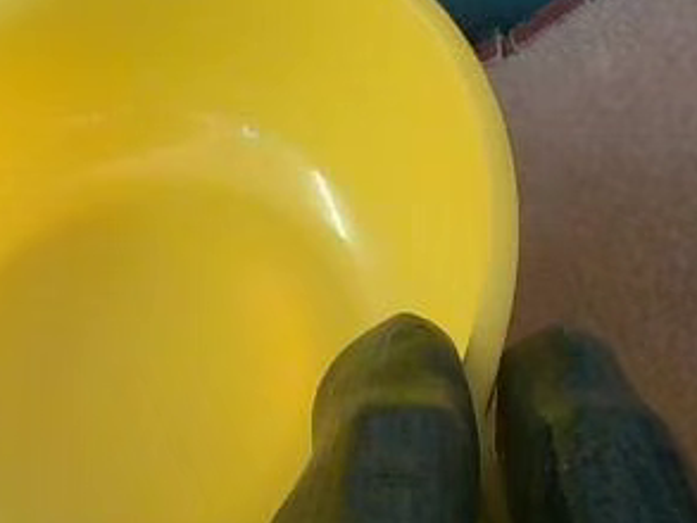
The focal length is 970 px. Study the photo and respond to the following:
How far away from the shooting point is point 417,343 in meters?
0.09

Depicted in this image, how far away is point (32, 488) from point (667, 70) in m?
0.13

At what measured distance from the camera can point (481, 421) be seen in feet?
0.29

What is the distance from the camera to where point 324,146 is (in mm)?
151

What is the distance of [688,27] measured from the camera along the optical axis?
173 mm

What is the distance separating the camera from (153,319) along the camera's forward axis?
0.16 meters

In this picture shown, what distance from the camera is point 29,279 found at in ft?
0.55

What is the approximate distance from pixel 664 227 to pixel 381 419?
0.09m

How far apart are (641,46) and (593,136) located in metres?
0.02

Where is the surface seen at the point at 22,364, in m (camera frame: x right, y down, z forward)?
(-0.053, 0.017, 0.160)

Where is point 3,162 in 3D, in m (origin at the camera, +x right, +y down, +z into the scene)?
(-0.059, -0.017, 0.168)

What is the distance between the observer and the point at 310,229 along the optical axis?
0.15 m

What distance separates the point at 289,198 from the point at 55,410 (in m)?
0.05

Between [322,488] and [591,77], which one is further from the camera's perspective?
[591,77]

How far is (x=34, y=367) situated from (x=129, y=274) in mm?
21

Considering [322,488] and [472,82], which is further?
[472,82]

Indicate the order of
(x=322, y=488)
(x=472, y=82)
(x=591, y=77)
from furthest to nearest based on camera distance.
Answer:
1. (x=591, y=77)
2. (x=472, y=82)
3. (x=322, y=488)

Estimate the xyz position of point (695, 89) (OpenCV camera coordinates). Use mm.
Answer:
(60, -30, 163)

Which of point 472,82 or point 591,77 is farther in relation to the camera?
point 591,77

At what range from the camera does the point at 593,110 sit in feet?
0.57

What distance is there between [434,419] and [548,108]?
119 millimetres

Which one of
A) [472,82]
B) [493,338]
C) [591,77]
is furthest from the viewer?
[591,77]

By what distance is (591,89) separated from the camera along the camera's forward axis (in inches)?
6.98
